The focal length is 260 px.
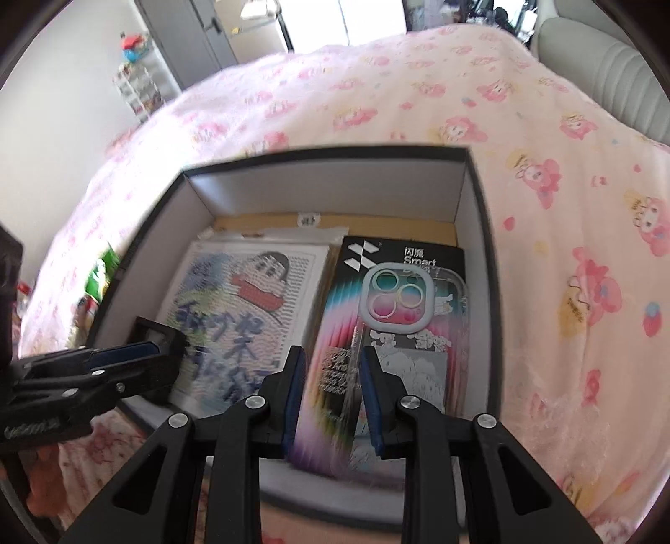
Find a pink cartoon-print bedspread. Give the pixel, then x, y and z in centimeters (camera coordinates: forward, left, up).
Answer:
[419,96], at (36.8, -16.5, 35.4)

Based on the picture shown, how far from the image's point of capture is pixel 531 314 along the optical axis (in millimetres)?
166

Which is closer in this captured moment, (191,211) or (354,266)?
(354,266)

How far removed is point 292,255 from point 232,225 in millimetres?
116

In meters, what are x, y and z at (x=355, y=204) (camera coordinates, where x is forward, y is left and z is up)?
(0.237, -0.023, 0.078)

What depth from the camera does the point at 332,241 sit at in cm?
21.8

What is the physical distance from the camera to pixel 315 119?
15.22 inches

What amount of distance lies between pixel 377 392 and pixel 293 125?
1.478ft

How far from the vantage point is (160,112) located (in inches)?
31.39

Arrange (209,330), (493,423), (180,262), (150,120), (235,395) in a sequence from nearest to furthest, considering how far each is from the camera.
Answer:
(493,423)
(235,395)
(209,330)
(180,262)
(150,120)

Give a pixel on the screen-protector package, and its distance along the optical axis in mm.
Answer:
(402, 260), 194 mm

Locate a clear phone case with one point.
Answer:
[398, 301]

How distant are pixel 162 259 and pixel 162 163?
384mm

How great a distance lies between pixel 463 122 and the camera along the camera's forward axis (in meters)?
0.303

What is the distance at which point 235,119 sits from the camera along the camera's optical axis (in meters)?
0.471

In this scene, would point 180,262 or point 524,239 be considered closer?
point 524,239

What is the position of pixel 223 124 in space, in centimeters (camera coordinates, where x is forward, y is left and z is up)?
(46.3, 24.2, 36.3)

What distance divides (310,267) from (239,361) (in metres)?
0.093

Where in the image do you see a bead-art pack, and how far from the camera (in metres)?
(251, 301), 0.204 metres

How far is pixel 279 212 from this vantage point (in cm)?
26.9

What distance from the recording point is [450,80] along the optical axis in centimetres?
37.1
